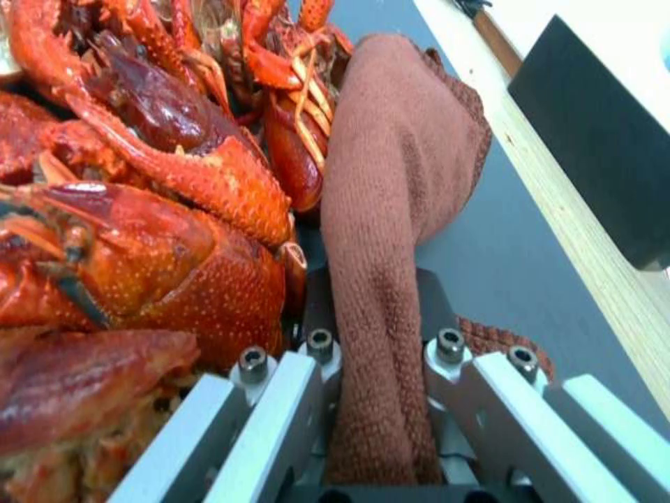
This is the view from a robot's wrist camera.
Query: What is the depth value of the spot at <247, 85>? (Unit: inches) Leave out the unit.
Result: 5.7
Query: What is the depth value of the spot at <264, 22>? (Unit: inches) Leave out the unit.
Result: 5.7
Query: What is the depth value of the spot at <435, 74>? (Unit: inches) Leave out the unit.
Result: 6.1
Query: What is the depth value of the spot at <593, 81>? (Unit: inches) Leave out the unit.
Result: 15.1
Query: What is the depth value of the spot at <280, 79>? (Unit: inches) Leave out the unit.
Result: 5.5
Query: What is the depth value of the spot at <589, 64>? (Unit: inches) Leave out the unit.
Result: 15.1
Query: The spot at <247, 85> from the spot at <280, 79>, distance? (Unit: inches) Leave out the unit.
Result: 0.6
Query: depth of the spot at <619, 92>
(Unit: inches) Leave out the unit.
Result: 14.3
